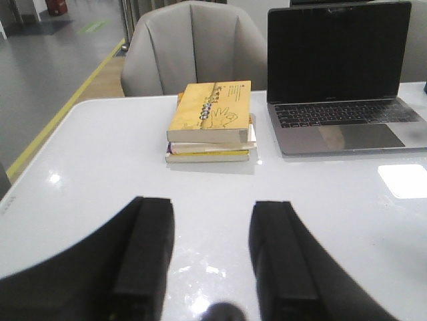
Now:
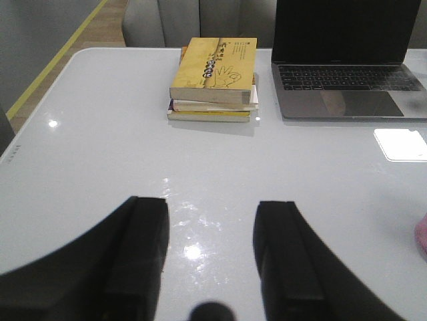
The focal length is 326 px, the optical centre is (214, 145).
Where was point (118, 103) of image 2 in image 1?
[116, 150]
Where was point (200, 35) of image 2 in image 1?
[196, 81]
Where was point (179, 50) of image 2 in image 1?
[176, 97]
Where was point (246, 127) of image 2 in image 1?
[246, 166]
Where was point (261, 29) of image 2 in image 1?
[255, 74]
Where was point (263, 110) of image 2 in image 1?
[262, 148]
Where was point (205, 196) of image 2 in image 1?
[206, 239]
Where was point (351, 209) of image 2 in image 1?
[363, 245]
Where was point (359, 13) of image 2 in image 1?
[348, 52]
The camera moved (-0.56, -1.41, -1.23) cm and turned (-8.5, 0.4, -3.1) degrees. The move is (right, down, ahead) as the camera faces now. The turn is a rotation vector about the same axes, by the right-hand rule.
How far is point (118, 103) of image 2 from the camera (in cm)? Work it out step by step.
Match in image 1: (116, 150)
Lens distortion: small
Corrected for the turn = (116, 150) rotated by (8.5, -0.4, 3.1) degrees = (114, 96)
Parallax in y = 96 - 103 = -7 px, too small to triangulate
Depth: about 65.1 cm
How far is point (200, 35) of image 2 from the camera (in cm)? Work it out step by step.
Match in image 1: (196, 81)
Lens distortion: small
Corrected for the turn = (196, 81) rotated by (8.5, -0.4, 3.1) degrees = (198, 28)
Parallax in y = 28 - 35 = -7 px, too small to triangulate
Depth: about 108.4 cm
